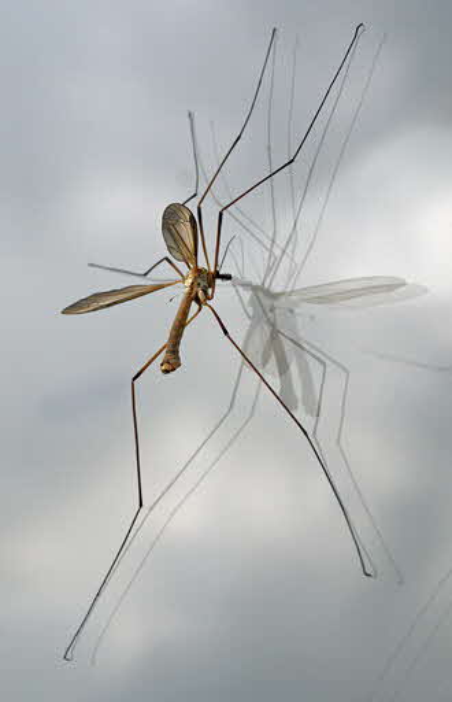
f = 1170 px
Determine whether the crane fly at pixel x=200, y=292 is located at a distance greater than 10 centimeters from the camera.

yes

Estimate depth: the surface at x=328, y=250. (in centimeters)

16.0 centimeters

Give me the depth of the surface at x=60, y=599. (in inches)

6.3 inches

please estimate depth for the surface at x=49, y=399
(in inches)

6.8 inches

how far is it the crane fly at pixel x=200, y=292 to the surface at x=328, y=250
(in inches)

0.7 inches

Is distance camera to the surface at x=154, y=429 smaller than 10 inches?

yes

